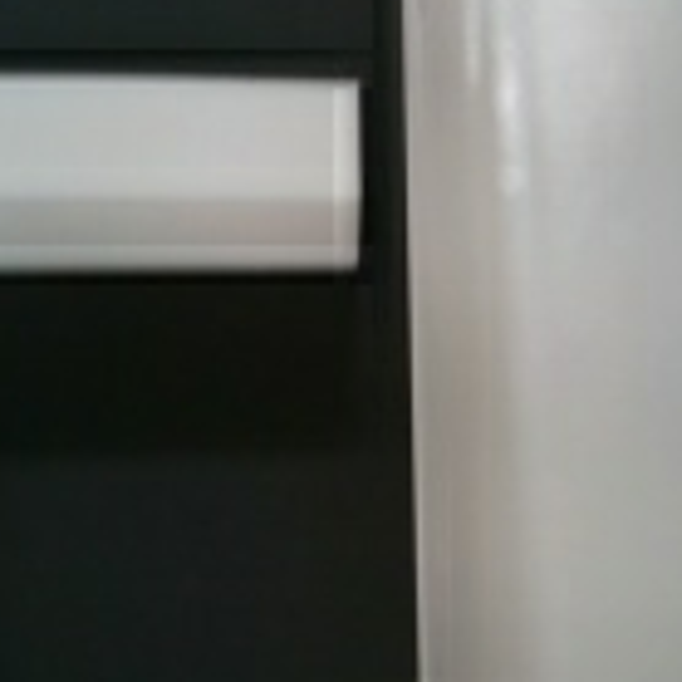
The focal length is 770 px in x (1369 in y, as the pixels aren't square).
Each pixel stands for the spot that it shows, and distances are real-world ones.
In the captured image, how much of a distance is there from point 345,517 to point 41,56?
0.413 feet

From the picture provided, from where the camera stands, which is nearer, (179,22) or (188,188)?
(188,188)

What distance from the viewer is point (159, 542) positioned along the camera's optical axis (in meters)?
0.23

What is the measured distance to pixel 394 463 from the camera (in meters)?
0.24

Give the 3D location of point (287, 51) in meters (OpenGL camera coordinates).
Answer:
(-0.017, 0.053, -0.257)

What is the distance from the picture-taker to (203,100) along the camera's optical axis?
219mm

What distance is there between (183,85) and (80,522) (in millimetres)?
78

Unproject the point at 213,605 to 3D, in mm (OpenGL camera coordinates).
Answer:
(-37, -44, -231)

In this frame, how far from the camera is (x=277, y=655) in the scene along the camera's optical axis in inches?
8.99

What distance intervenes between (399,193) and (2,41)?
12.7 centimetres

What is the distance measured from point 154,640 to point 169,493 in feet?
0.08

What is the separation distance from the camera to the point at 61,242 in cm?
23.7

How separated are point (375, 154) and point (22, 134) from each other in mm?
101

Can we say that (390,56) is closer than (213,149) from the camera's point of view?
No

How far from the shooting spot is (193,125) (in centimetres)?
21.9

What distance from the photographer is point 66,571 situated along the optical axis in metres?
0.23

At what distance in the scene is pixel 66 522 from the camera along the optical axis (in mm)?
235

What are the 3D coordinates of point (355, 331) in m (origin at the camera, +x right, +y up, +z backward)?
(0.005, 0.002, -0.243)

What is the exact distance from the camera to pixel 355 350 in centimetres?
24.2

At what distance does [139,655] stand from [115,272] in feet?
0.21
